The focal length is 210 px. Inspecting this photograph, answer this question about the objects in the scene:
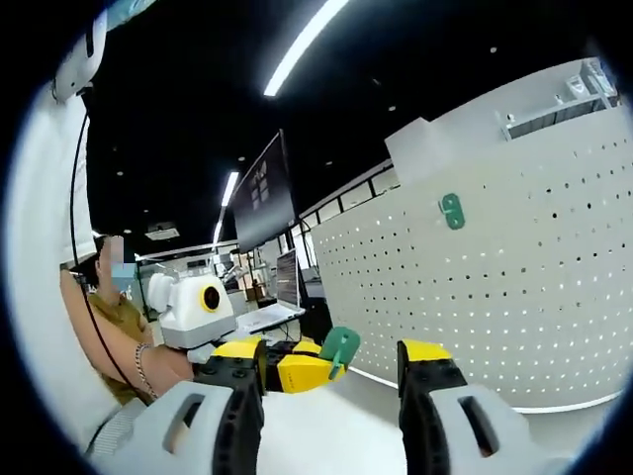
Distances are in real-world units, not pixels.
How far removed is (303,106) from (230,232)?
369.9 cm

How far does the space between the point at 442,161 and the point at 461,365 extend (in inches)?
106.48

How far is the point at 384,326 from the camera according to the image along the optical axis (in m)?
0.353

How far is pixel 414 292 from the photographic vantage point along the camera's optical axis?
29.2 cm

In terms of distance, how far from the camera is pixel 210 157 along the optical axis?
245.2cm

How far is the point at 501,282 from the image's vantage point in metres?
0.180

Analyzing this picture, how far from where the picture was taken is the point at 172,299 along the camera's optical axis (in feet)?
0.479

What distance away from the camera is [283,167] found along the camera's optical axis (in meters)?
0.666

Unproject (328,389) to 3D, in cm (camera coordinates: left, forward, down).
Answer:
(-0.2, 39.5, 33.4)

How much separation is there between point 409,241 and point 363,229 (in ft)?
0.317

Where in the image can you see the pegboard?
[513, 296]

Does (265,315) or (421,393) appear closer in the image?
(421,393)

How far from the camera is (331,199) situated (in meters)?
4.791

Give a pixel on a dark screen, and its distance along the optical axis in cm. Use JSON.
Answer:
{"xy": [262, 192], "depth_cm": 79.7}

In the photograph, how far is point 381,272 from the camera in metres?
0.344

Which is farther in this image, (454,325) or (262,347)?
(454,325)

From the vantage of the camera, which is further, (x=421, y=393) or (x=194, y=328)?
(x=194, y=328)

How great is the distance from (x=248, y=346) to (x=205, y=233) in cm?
556.5

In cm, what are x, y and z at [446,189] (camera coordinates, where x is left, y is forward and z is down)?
(-14.9, 22.7, -6.8)
